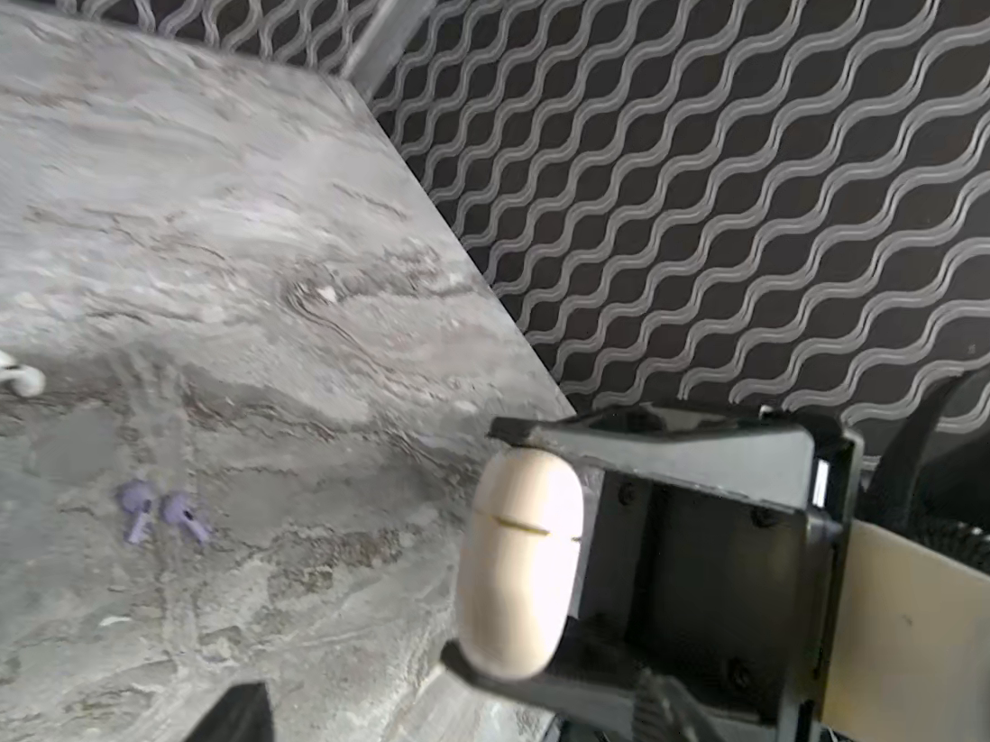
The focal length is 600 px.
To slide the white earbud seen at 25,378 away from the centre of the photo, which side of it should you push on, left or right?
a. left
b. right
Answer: b
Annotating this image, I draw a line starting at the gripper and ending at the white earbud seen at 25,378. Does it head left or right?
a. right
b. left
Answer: b
